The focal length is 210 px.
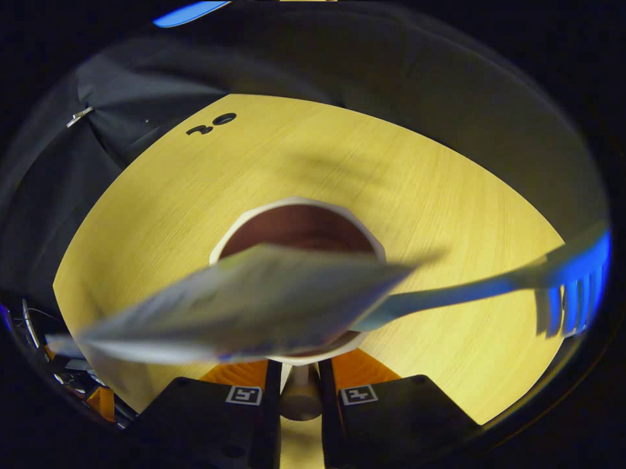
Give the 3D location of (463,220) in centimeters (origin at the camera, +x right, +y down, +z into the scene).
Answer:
(20.5, -2.3, 23.3)

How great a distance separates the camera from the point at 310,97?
1.172 ft

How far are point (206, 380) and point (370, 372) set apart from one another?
0.08 meters

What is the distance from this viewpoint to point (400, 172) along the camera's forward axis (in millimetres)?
270

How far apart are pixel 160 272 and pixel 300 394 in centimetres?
24.7

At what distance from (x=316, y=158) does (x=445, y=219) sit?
0.660ft

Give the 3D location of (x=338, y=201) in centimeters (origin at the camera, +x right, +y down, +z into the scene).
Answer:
(3.2, -4.5, 25.1)

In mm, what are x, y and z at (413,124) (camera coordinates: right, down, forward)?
(184, -224, 301)

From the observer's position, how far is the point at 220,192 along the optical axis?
0.27 meters

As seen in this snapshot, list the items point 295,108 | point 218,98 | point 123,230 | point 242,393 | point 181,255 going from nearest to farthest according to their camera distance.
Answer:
point 242,393 → point 181,255 → point 123,230 → point 295,108 → point 218,98

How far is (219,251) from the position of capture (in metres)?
0.10

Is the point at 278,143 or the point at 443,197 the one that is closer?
the point at 443,197

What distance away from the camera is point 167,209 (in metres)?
0.26

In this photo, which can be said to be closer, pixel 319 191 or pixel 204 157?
pixel 319 191

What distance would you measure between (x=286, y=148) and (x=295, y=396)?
0.33 meters

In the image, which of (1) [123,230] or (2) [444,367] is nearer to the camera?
(2) [444,367]

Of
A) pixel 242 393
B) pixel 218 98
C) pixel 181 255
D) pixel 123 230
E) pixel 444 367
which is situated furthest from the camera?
pixel 218 98

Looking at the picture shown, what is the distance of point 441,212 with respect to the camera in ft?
0.79

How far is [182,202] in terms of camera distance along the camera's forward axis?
26.6 cm

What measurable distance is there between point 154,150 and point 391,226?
51.8 centimetres

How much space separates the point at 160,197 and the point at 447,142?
50.7cm

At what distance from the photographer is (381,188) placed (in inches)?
10.15

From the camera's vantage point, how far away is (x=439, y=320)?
0.18 m
